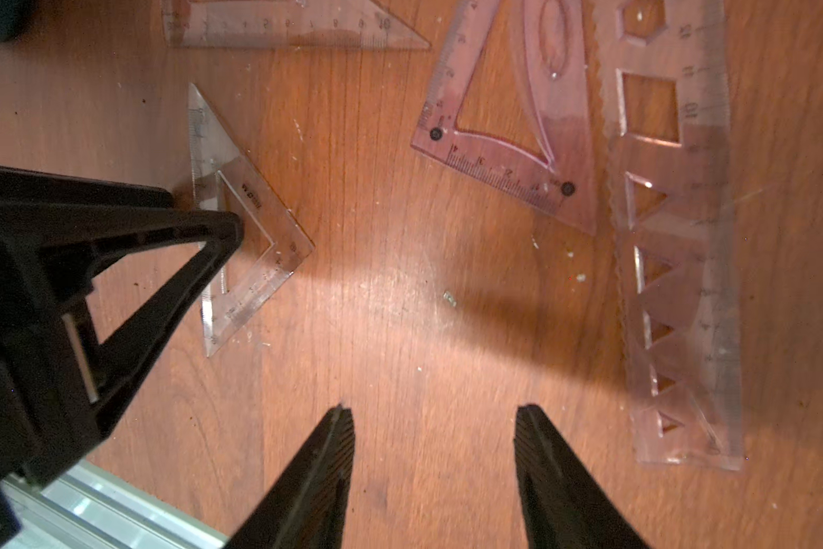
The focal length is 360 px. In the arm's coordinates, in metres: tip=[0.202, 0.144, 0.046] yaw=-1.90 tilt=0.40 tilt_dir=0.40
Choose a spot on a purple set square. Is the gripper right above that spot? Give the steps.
Purple set square: at (570, 145)
Where the gripper would land: (472, 355)
Offset right in the picture ≈ 0.030 m
Offset up in the picture ≈ 0.071 m
Picture right, in the arm's axes = (cos(yaw), sin(yaw)) = (cos(-1.90), sin(-1.90)) = (-0.323, -0.946)
Picture up, in the arm's axes = (-sin(yaw), cos(yaw)) = (0.946, -0.323)
Move = offset right × picture right + offset up × picture up = 0.030 × (-0.323, -0.946) + 0.071 × (0.946, -0.323) = (0.057, -0.051) m
New position = tip + move = (0.202, 0.144) + (0.057, -0.051) = (0.259, 0.093) m
Distance to move = √(0.057² + (-0.051)²) = 0.076 m
Lined up (within 0.02 m)? 0.076 ≥ 0.02, so no
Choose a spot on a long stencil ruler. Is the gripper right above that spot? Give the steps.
Long stencil ruler: at (708, 245)
Where the gripper would land: (472, 355)
Offset right in the picture ≈ 0.071 m
Offset up in the picture ≈ 0.044 m
Picture right, in the arm's axes = (cos(yaw), sin(yaw)) = (cos(-1.90), sin(-1.90)) = (-0.323, -0.946)
Picture up, in the arm's axes = (-sin(yaw), cos(yaw)) = (0.946, -0.323)
Move = offset right × picture right + offset up × picture up = 0.071 × (-0.323, -0.946) + 0.044 × (0.946, -0.323) = (0.019, -0.081) m
New position = tip + move = (0.202, 0.144) + (0.019, -0.081) = (0.221, 0.063) m
Distance to move = √(0.019² + (-0.081)²) = 0.083 m
Lined up (within 0.02 m)? 0.083 ≥ 0.02, so no
